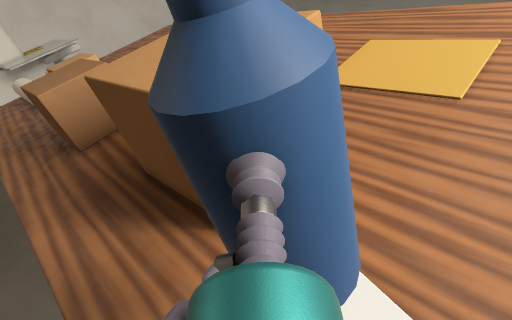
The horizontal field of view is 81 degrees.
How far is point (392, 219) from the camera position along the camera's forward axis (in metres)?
0.45

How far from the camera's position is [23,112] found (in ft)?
4.92

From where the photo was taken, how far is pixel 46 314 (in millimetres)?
1573

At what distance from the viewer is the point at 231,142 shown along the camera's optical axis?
0.11 metres

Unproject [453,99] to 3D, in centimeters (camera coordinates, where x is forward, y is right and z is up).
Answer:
(63.4, 41.9, 12.8)

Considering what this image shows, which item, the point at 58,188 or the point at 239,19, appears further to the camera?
the point at 58,188

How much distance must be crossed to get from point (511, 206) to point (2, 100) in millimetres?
4309

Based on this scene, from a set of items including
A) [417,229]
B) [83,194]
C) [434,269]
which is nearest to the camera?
[434,269]

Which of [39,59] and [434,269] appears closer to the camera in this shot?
[434,269]

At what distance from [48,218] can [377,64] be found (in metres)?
0.93

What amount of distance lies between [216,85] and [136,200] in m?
0.62

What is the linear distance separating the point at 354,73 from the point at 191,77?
810 millimetres

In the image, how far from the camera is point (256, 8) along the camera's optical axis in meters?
0.11

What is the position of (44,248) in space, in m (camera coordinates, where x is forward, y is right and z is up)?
(0.624, -0.441, -0.185)

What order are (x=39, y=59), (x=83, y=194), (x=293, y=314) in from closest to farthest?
(x=293, y=314), (x=83, y=194), (x=39, y=59)

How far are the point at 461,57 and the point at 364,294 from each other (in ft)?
2.23

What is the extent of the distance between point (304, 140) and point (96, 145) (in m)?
0.98

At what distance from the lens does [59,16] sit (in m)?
4.20

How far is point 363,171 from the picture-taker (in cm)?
54.4

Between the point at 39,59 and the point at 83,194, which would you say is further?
the point at 39,59

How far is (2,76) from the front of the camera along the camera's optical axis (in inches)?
127.08

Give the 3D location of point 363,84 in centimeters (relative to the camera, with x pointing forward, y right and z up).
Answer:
(77.3, 27.8, 19.5)

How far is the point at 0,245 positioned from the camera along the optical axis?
2.16m
